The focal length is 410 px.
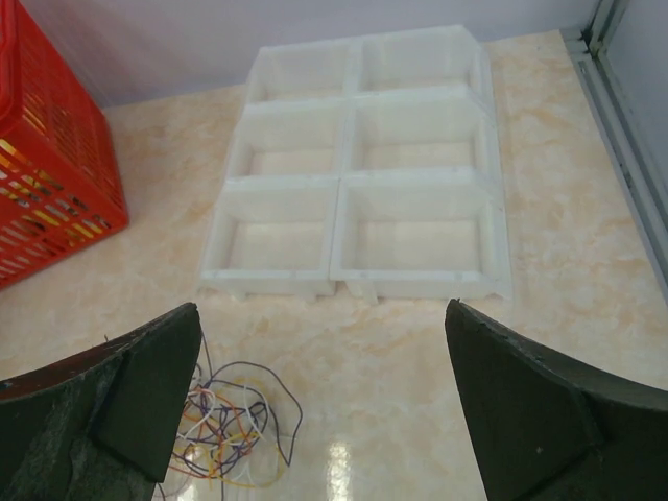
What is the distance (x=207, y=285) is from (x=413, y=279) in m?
0.27

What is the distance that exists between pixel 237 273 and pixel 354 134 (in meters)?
0.22

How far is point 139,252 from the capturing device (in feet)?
1.87

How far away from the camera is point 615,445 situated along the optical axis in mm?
62

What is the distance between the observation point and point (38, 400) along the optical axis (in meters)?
0.07

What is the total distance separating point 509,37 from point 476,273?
0.45 m

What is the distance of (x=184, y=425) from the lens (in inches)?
17.73

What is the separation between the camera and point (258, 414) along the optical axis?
0.44m

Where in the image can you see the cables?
(224, 428)

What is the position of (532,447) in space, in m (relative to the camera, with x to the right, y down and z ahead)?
(0.043, 0.042, 0.087)

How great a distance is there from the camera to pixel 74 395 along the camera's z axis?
74mm

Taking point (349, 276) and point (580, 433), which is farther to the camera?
point (349, 276)

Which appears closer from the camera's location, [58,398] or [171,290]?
[58,398]

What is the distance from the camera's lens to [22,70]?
427mm

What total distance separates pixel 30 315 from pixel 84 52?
0.42 meters

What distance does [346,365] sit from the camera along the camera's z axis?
44.5 cm

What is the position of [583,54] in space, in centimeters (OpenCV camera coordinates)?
(36.8, -29.3, 59.4)

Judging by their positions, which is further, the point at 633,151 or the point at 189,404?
the point at 633,151
